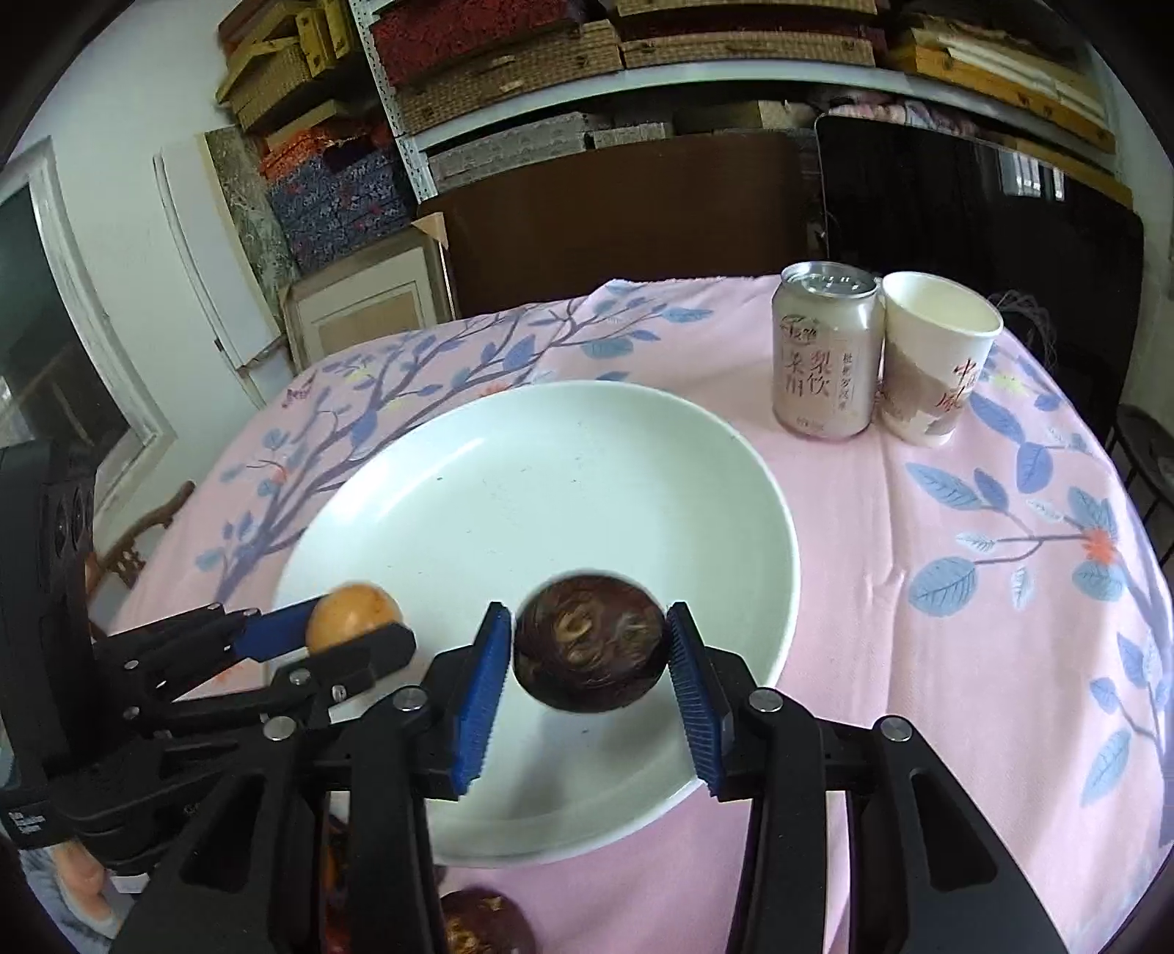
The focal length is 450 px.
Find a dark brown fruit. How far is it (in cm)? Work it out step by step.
Location: (588, 637)
Opposite edges: (591, 574), (591, 712)
Apparent span = 712 - 574 = 138 px
Real span ≈ 3.6 cm
Distance from the camera = focal length * real span / apparent span = 450 * 3.6 / 138 = 11.7 cm
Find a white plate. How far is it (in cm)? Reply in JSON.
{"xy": [532, 485], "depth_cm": 25.8}
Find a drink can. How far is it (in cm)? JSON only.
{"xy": [829, 310], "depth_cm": 18.6}
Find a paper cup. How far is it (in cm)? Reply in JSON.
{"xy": [939, 326], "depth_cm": 15.5}
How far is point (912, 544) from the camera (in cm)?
17.3
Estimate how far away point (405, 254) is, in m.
0.946
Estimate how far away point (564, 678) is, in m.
0.105
